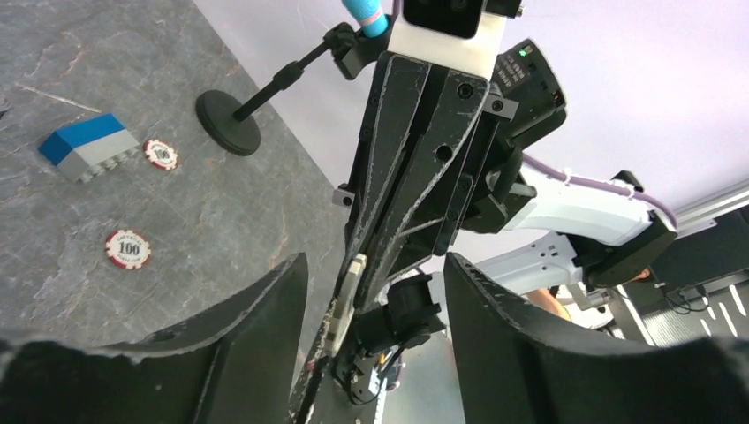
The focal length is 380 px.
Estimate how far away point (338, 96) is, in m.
0.74
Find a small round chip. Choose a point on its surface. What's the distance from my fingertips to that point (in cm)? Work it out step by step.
Where the fingertips would meet: at (375, 260), depth ≈ 14.9 cm
Small round chip: at (128, 247), depth ≈ 35.9 cm
Forward = object depth - fingertip depth = 35.9 - 14.9 = 21.0 cm
Right of the fingertips ≈ -23.7 cm
Down from the fingertips ≈ 1.4 cm
Total distance = sqrt(forward^2 + right^2 + down^2) = sqrt(21.0^2 + (-23.7)^2 + 1.4^2) = 31.7 cm
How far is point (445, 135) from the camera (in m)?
0.18
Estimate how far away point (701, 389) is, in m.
0.04
